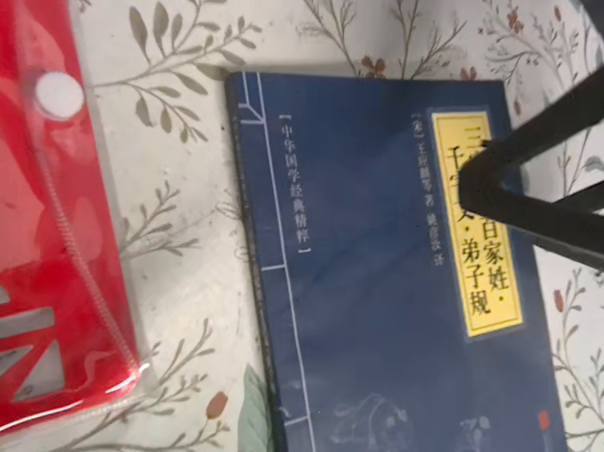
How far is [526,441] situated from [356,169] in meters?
0.14

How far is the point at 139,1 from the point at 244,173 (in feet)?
0.21

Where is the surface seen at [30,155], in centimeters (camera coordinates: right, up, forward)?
(-7.4, 1.8, 15.4)

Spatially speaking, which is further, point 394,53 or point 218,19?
point 394,53

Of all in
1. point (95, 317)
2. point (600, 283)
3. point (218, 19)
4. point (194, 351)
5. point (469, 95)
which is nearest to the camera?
point (95, 317)

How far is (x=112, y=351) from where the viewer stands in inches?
6.14

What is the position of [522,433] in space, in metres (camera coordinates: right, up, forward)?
(0.100, -0.087, 0.226)

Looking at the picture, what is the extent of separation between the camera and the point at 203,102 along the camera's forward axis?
0.19m

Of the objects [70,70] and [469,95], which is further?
[469,95]

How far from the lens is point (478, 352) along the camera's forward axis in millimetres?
221

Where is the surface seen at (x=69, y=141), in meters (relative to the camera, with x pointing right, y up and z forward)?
(-0.066, 0.023, 0.160)

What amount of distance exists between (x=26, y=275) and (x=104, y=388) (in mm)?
36

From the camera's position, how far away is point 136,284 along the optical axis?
171mm

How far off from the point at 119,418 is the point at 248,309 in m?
0.05

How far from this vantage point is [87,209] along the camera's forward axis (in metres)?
0.16

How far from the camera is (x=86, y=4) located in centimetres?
17.8

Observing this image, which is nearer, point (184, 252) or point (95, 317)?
point (95, 317)

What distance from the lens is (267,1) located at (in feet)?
0.69

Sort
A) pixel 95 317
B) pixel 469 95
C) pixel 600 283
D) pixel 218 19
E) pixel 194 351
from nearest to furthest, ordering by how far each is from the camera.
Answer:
1. pixel 95 317
2. pixel 194 351
3. pixel 218 19
4. pixel 469 95
5. pixel 600 283

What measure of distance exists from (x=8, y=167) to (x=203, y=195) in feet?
0.19

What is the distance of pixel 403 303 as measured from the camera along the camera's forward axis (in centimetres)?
20.7

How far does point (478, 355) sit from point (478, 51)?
14.9cm

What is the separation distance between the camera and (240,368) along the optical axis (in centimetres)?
18.3
